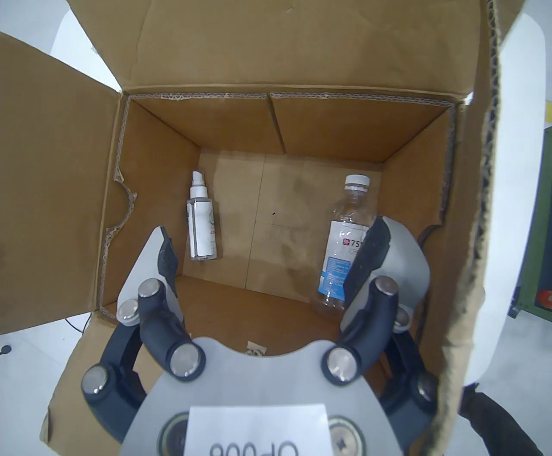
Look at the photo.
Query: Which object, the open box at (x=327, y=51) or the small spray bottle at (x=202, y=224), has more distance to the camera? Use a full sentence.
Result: Of the open box at (x=327, y=51) and the small spray bottle at (x=202, y=224), the camera is farther from the small spray bottle.
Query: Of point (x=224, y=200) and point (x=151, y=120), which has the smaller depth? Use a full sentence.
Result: Comparing how far point (x=224, y=200) and point (x=151, y=120) are from the camera, the nearer is point (x=151, y=120).
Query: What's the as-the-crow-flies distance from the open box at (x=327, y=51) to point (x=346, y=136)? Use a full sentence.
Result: Going straight from the open box at (x=327, y=51) to point (x=346, y=136) covers 11.0 cm.
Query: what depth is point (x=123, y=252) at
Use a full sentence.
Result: The camera's distance to point (x=123, y=252) comes out to 23.2 cm.
